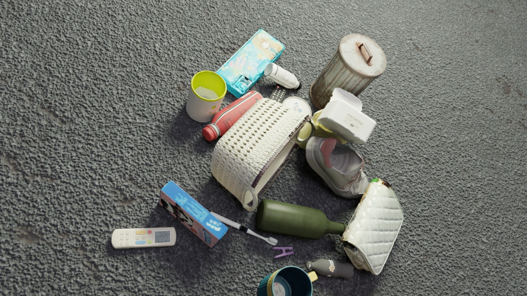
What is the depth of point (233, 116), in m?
0.895
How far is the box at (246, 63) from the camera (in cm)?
103.2
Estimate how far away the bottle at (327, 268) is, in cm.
84.8
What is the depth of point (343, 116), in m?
0.829
